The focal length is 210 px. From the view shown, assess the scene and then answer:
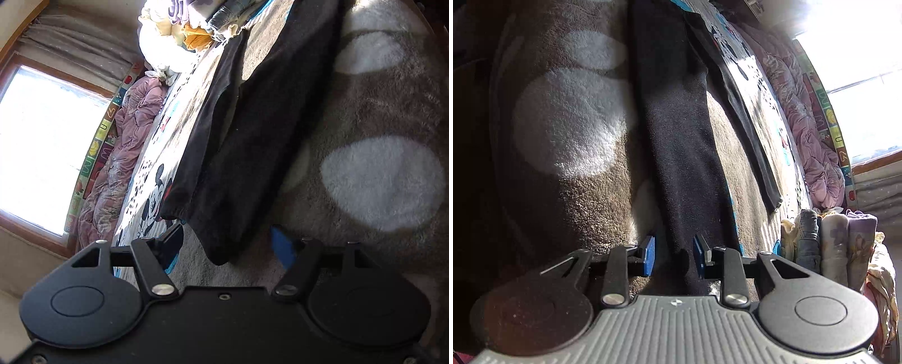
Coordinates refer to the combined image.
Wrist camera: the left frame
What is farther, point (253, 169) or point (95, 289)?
point (253, 169)

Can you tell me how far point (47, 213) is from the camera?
130.0 cm

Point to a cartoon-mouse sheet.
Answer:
[151,202]

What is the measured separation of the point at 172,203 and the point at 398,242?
10.25 inches

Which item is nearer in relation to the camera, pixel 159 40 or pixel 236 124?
pixel 236 124

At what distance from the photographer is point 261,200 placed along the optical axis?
0.513 ft

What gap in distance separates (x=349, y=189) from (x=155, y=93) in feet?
4.89

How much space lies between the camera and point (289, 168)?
6.19 inches

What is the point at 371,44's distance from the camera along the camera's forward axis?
11.5cm

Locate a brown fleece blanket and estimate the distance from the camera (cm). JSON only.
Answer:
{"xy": [364, 106], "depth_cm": 11.3}

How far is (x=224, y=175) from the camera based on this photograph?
19.8 centimetres

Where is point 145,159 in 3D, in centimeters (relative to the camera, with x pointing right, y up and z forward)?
(-38.9, 10.1, 95.5)

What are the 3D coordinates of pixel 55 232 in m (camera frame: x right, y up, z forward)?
(-1.528, -0.468, 1.365)

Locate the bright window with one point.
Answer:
(37, 139)

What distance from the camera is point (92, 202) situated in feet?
4.47

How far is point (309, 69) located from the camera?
15.8 cm

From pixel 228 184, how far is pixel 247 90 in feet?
0.41

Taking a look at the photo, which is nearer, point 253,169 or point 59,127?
point 253,169

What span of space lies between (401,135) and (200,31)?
711mm

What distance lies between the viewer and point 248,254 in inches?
6.09

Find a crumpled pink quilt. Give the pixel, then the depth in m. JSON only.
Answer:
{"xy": [131, 134], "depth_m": 1.417}
